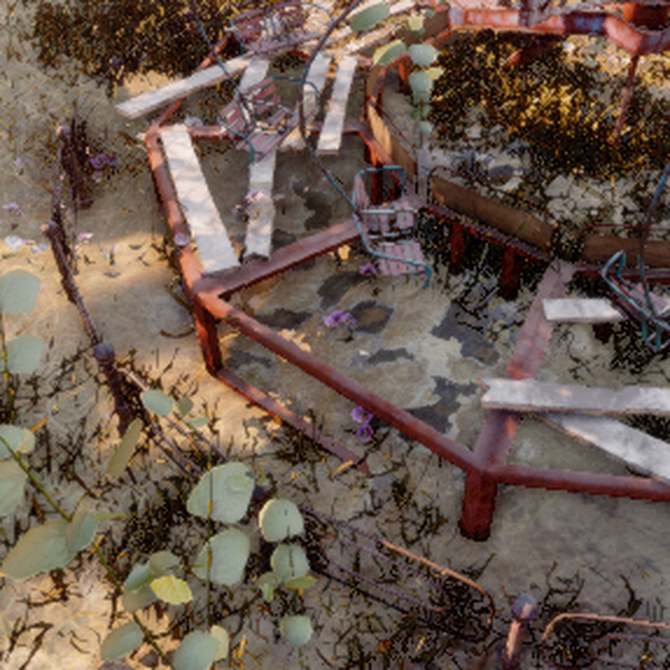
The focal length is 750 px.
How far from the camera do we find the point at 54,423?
25.0ft

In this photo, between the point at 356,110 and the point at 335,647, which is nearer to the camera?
the point at 335,647

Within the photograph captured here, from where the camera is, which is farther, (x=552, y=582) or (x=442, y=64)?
(x=442, y=64)

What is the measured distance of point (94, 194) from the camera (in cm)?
1053

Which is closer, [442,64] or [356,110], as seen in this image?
[356,110]

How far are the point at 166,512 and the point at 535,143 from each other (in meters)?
6.40

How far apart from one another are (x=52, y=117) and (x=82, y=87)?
0.61m

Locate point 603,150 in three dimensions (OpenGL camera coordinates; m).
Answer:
(3.81, 2.63, -9.96)

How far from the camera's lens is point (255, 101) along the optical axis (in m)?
7.89

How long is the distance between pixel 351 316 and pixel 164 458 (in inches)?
87.0

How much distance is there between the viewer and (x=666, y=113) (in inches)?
422

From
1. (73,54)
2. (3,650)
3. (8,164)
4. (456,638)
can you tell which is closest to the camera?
(456,638)

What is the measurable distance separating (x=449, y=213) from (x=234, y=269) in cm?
236

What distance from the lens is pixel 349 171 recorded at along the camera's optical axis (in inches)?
405

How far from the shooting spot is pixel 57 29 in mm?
11429

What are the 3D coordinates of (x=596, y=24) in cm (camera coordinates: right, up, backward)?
(334, 398, -882)

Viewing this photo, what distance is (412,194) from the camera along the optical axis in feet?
26.9

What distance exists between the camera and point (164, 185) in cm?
846

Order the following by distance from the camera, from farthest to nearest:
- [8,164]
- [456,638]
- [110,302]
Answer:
[8,164] → [110,302] → [456,638]

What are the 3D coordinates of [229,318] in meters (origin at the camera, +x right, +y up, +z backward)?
(-0.89, 0.19, -6.82)

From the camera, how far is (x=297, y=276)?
30.1 feet

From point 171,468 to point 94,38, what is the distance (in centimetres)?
728

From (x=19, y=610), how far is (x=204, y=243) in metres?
3.41
